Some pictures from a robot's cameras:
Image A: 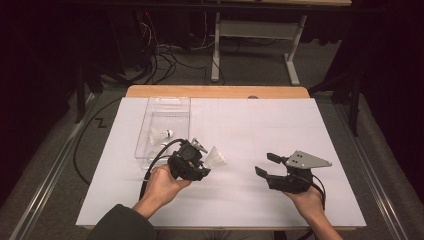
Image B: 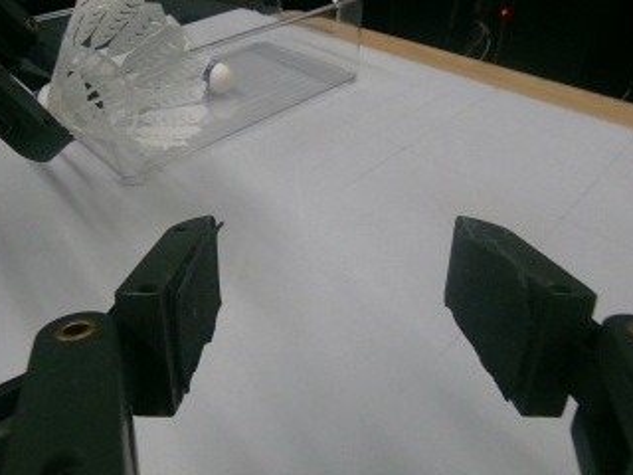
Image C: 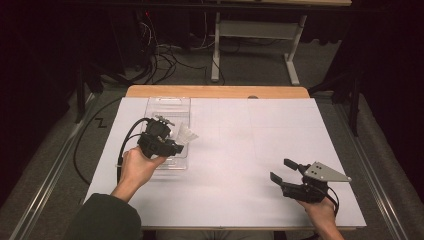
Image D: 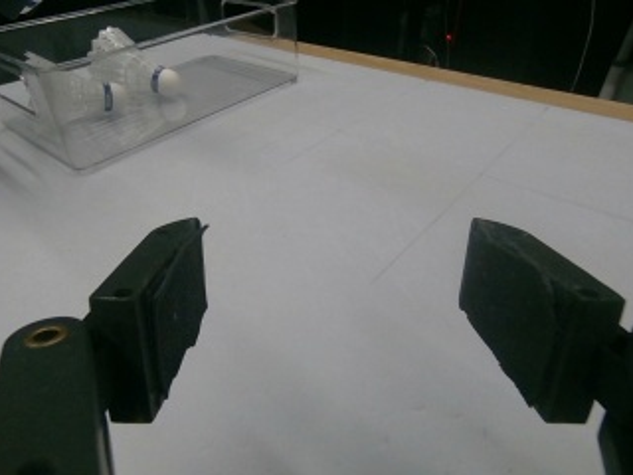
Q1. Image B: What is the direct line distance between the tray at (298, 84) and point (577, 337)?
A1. 34.5 cm

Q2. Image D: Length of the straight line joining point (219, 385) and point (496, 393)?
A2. 11.0 cm

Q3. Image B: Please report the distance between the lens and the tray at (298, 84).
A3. 37.8 cm

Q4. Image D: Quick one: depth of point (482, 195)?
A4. 28.1 cm

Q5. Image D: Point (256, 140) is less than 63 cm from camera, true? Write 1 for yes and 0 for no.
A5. 1

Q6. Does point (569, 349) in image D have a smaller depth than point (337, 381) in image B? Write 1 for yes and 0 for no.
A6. 1

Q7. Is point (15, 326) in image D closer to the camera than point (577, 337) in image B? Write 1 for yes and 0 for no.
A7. 0

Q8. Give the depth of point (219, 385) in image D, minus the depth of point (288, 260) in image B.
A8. -7.1 cm

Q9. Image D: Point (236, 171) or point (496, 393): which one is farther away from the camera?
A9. point (236, 171)

